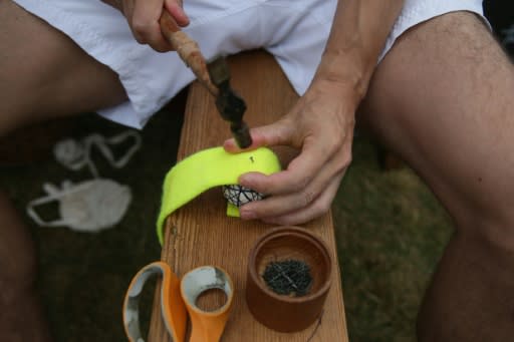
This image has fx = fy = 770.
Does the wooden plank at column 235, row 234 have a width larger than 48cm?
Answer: No
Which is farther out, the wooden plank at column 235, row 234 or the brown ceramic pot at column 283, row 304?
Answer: wooden plank
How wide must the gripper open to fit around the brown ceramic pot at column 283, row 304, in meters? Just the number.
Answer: 0.092
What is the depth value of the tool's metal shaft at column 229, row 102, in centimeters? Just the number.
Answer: 77.7
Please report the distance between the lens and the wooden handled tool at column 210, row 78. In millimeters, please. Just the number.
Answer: 769
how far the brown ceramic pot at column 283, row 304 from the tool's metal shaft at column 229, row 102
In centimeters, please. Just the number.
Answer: 21.9
